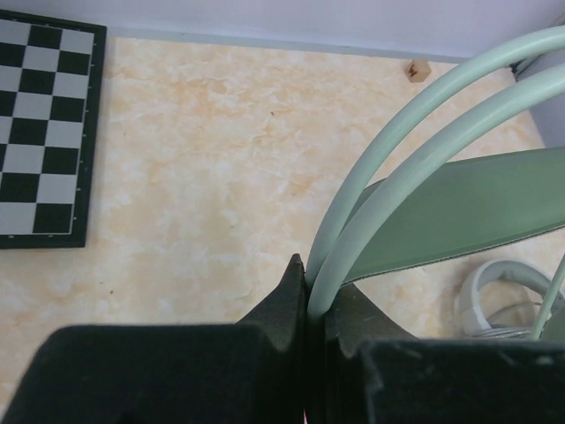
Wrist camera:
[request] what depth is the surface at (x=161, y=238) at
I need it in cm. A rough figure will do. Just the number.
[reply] 48
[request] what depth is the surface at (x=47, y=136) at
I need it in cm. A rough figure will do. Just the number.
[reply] 47
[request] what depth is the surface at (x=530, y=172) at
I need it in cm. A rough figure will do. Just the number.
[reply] 10
